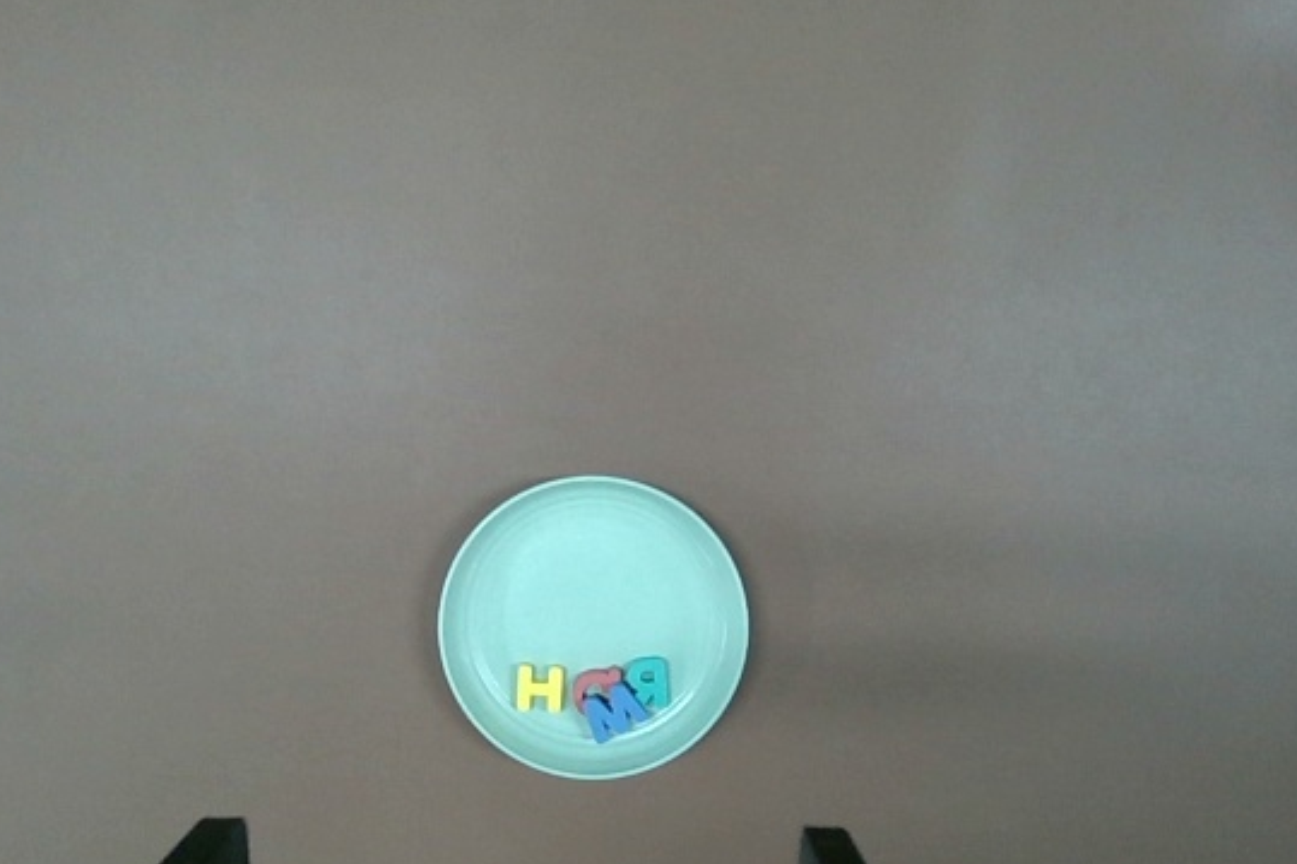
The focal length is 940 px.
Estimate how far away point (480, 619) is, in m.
0.62
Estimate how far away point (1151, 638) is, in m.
0.63
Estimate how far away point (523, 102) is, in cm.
58.9
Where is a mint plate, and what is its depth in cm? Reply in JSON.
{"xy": [578, 561], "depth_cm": 61.7}
